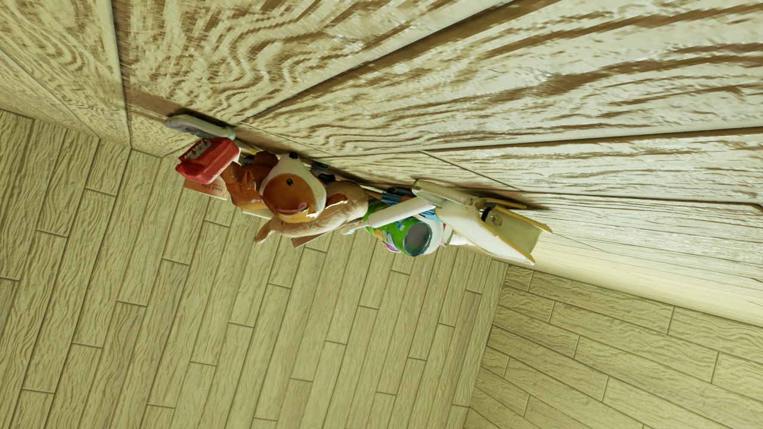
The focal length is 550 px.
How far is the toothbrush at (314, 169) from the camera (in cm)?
109.9
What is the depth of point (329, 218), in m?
0.96
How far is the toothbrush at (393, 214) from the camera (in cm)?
91.4
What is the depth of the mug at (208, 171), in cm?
104.8
